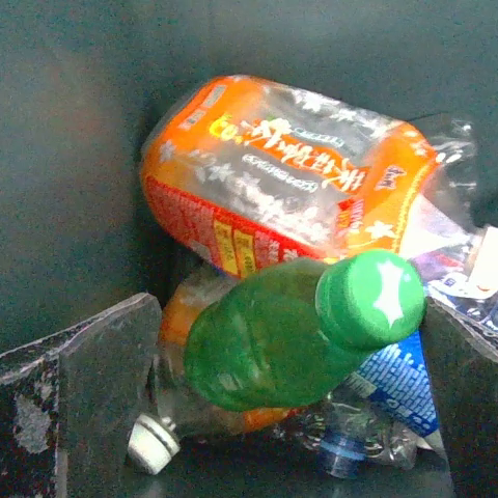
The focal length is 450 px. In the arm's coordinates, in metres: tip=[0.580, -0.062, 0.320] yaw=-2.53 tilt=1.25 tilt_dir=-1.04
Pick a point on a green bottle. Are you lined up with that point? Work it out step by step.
Green bottle: pixel (289, 332)
Where the gripper would land if it went straight down: (279, 314)
Gap right in the image ≈ 0.005 m
Gap up in the image ≈ -0.007 m
Image right, in the arm's axes = (cos(yaw), sin(yaw)) = (cos(-2.53), sin(-2.53)) = (-0.819, -0.574)
Image up, in the arm's axes = (-sin(yaw), cos(yaw)) = (0.574, -0.819)
Move = gap right · image right + gap up · image up = 0.005 · (-0.819, -0.574) + (-0.007) · (0.574, -0.819) = (-0.008, 0.003) m
Target = tip + move = (0.580, -0.062) + (-0.008, 0.003) = (0.572, -0.059) m
Length of the move = √((-0.008)² + 0.003²) = 0.009 m
Lined up (within 0.02 m)? 0.009 < 0.02, so yes
